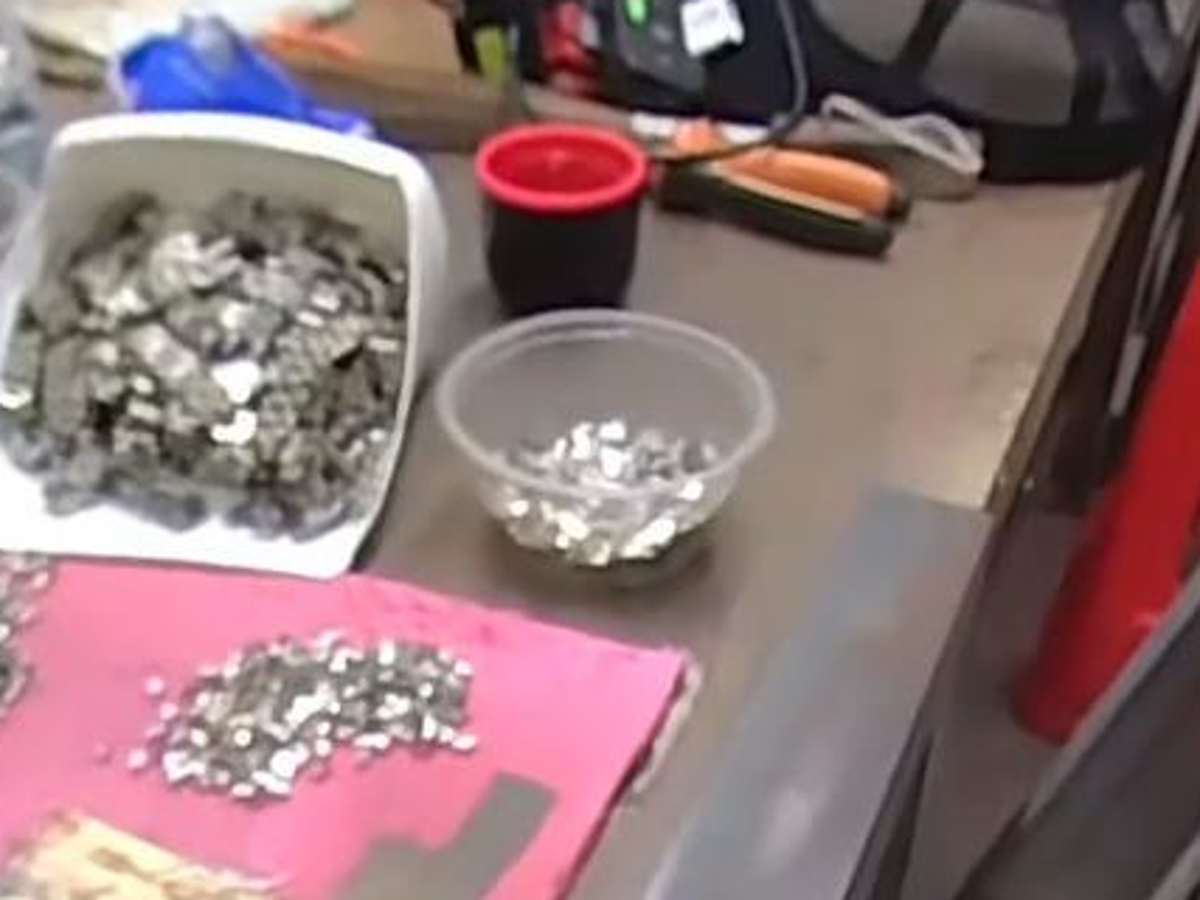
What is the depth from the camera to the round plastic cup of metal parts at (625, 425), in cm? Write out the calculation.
Edge pixels: (435, 413), (777, 413)
Actual size across the line of sight ≈ 11.5 cm
Size in pixels = 777 - 435 = 342 px
Focal length ≈ 1670 px
Depth = focal length × actual size / size in pixels = 1670 × 11.5 / 342 = 56.2 cm
